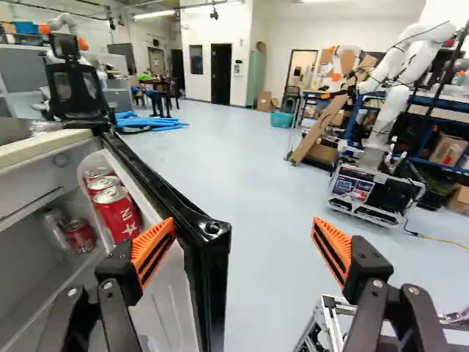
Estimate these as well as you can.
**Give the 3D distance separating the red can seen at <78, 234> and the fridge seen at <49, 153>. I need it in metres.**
0.311

